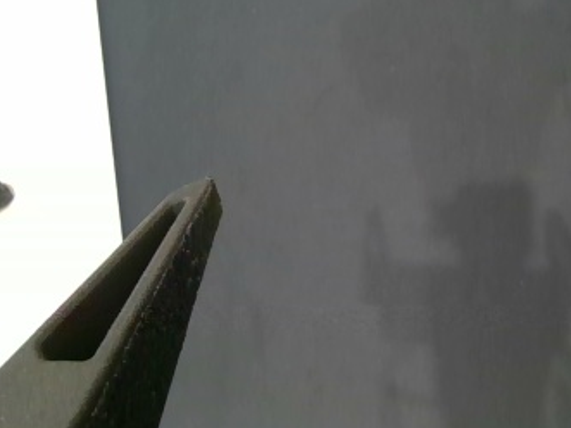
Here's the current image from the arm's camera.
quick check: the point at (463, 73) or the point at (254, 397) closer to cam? It looks like the point at (463, 73) is nearer.
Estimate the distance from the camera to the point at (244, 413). Somewhere near 38.2 cm.
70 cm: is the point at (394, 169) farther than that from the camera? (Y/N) N
